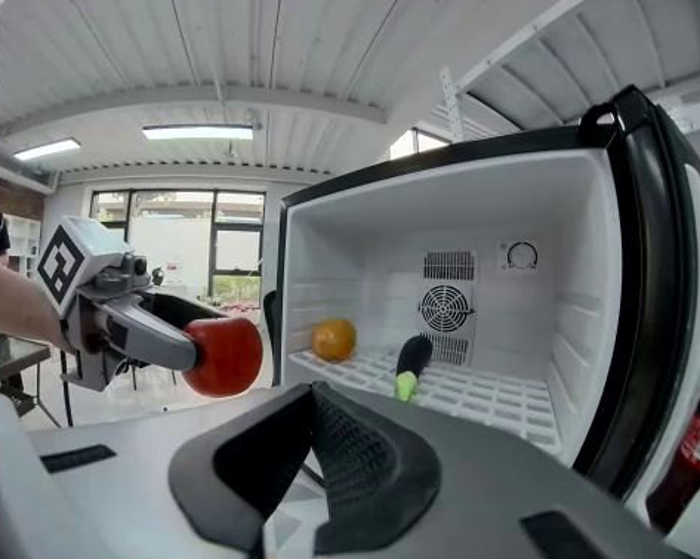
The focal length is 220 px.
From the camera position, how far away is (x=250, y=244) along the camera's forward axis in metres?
3.454

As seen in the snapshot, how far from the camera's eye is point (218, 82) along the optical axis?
4.141 ft

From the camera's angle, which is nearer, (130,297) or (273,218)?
(130,297)

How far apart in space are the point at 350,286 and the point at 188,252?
378.4 centimetres

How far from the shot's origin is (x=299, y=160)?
127.14 inches

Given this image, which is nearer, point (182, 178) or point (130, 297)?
point (130, 297)

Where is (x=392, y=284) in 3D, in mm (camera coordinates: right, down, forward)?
(87, 11, 454)

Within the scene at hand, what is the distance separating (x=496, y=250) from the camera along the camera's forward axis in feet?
1.102

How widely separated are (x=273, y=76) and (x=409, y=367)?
8.051 feet

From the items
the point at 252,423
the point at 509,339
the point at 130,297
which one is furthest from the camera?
the point at 509,339

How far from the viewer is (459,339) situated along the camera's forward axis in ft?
1.205

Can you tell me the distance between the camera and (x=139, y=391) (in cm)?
133.5

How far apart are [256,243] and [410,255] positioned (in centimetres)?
352.3

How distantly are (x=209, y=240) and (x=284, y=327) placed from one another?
12.206 feet

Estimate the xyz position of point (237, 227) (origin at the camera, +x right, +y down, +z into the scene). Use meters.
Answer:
(-1.875, -0.892, 3.390)

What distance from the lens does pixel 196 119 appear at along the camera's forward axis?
6.211ft

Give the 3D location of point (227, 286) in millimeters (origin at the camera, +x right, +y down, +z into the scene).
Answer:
(-2008, 120, 3320)

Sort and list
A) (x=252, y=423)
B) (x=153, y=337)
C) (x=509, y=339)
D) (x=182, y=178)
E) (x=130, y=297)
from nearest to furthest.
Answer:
(x=252, y=423), (x=153, y=337), (x=130, y=297), (x=509, y=339), (x=182, y=178)

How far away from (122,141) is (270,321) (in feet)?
11.982

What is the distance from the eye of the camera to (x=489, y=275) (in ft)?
1.131

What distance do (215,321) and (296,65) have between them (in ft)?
7.573

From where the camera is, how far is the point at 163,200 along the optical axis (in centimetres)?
295.3

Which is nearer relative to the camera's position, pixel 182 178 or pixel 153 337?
pixel 153 337
